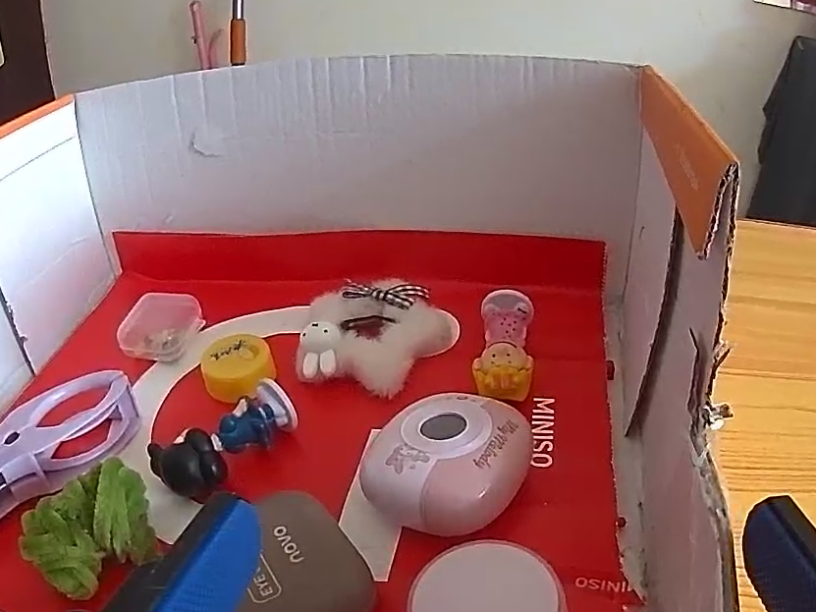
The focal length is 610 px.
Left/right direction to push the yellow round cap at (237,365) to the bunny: right.
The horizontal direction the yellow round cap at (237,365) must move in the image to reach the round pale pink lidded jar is right.
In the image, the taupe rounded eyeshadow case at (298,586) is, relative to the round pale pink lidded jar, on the left.
